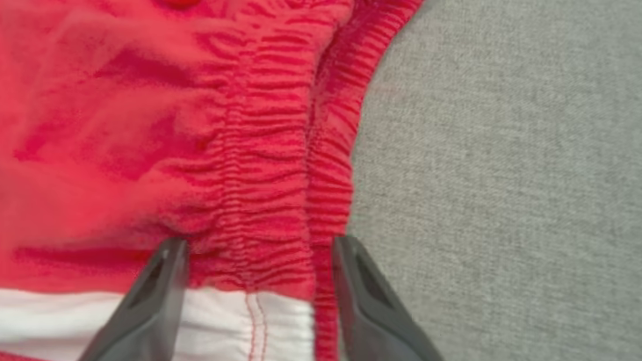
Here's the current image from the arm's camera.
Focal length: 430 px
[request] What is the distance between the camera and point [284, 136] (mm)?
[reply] 101 millimetres, roughly.
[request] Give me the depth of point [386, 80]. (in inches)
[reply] It's roughly 6 inches from the lens.
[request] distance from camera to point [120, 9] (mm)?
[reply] Close to 159 millimetres.
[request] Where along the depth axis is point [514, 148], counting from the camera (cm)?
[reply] That's 14 centimetres.
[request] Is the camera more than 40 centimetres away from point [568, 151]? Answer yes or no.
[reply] no
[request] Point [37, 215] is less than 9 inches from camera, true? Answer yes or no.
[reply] yes
